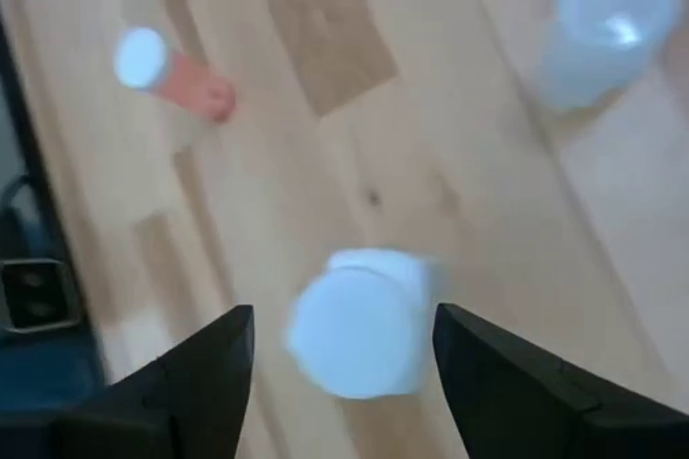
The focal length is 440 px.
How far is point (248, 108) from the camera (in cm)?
24.1
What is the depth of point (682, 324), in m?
0.166
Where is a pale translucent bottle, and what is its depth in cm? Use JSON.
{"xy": [607, 33], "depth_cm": 12.5}
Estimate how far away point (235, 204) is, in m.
0.244
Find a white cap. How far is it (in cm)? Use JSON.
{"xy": [142, 53], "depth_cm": 19.1}
